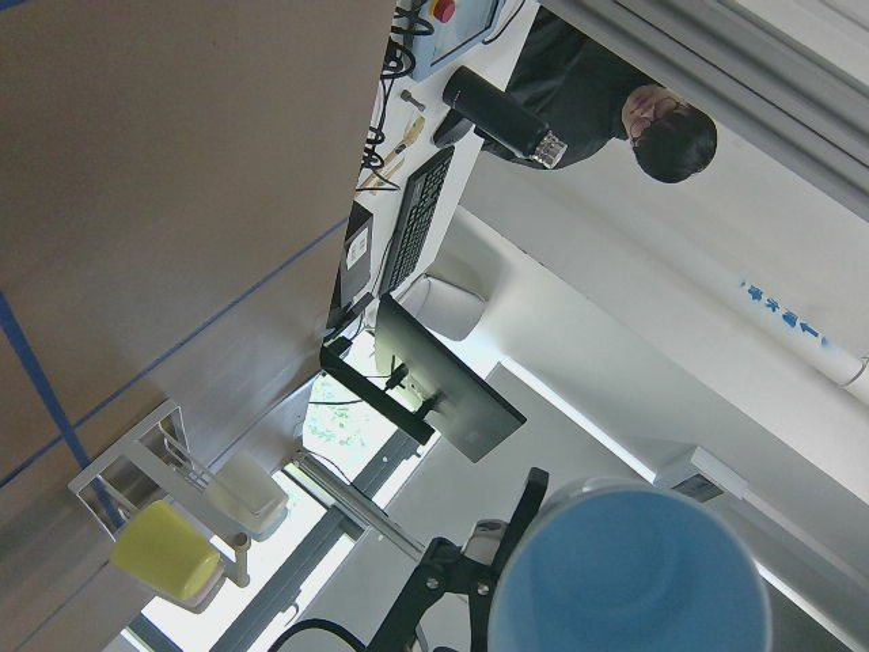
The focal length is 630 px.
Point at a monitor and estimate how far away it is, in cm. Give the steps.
Position in the image: (441, 387)
Endpoints: (375, 329), (500, 442)
Apparent size = √((500 - 375)² + (442 - 329)²) = 169 px
Real size ≈ 31.5 cm
Distance = focal length × real size / apparent size = 630 × 31.5 / 169 = 117.4 cm
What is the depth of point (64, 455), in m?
0.59
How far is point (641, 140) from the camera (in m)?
1.60
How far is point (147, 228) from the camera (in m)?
0.48
